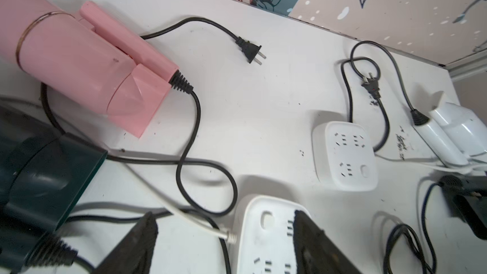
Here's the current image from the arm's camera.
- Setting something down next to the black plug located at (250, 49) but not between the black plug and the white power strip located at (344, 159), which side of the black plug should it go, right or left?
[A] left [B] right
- A
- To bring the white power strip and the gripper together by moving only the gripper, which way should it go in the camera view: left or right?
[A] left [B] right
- B
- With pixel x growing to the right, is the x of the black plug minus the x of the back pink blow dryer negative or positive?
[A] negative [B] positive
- B
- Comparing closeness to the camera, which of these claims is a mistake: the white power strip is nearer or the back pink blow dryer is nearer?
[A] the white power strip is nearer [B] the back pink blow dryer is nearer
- A
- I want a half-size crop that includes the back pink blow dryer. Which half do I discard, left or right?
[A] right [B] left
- A
